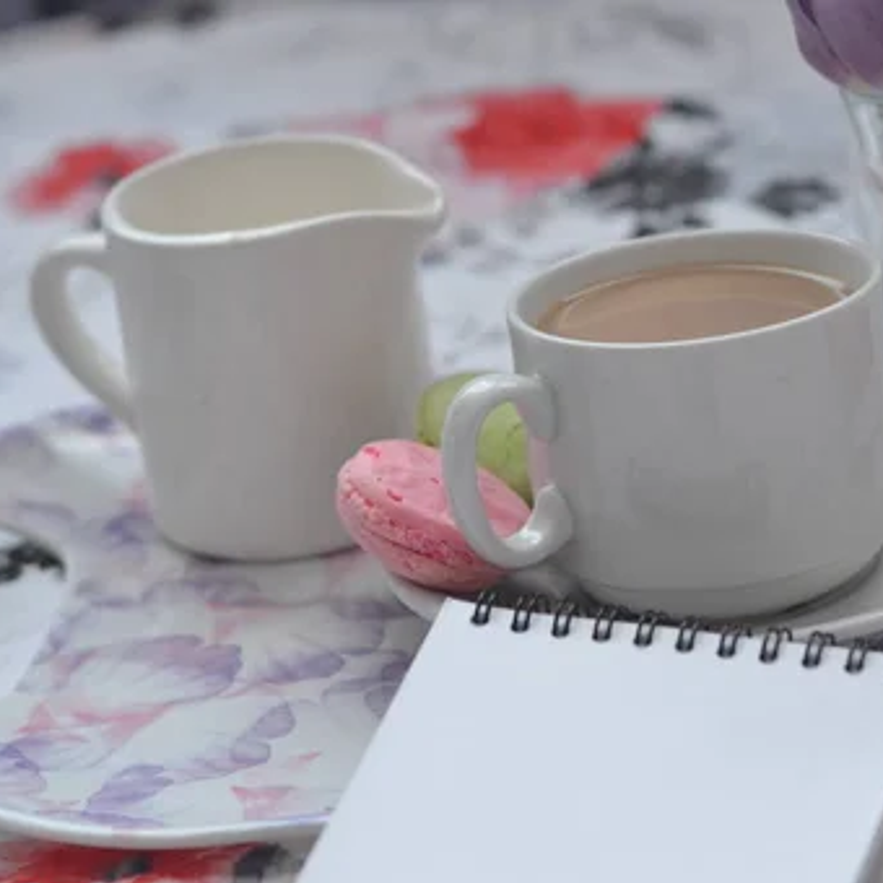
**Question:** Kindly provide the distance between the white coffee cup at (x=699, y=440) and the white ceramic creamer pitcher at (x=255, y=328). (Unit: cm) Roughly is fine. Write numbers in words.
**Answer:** Thirteen centimetres.

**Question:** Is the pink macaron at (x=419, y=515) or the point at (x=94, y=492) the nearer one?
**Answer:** The pink macaron at (x=419, y=515).

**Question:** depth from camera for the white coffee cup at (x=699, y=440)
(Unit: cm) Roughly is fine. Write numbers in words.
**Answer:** Sixty-one centimetres.

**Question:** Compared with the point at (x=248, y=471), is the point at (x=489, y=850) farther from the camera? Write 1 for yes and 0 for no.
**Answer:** 0

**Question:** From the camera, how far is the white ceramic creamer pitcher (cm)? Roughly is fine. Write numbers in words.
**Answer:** Sixty-eight centimetres.

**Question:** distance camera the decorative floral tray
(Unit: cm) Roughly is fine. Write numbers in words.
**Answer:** Sixty-six centimetres.

